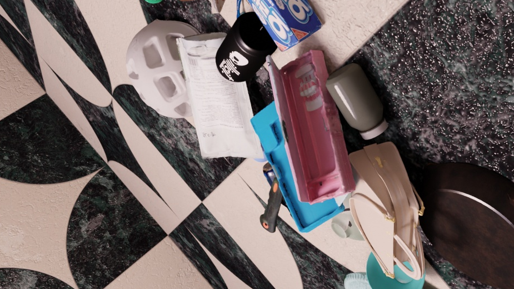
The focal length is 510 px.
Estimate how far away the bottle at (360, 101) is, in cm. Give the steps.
Edges: (338, 68), (377, 136)
Real size ≈ 11.7 cm
Size in pixels = √((377 - 338)² + (136 - 68)²) = 78 px
Distance = focal length · real size / size in pixels = 510 · 11.7 / 78 = 76.5 cm
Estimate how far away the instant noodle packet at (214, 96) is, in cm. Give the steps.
Edges: (204, 33), (232, 157)
Real size ≈ 25.8 cm
Size in pixels = √((232 - 204)² + (157 - 33)²) = 127 px
Distance = focal length · real size / size in pixels = 510 · 25.8 / 127 = 103.6 cm
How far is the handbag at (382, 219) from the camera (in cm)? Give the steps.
Edges: (360, 149), (419, 279)
Real size ≈ 22.6 cm
Size in pixels = √((419 - 360)² + (279 - 149)²) = 143 px
Distance = focal length · real size / size in pixels = 510 · 22.6 / 143 = 80.6 cm
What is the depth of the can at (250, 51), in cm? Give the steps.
Edges: (263, 25), (221, 75)
Real size ≈ 11.3 cm
Size in pixels = √((263 - 221)² + (75 - 25)²) = 65 px
Distance = focal length · real size / size in pixels = 510 · 11.3 / 65 = 88.7 cm
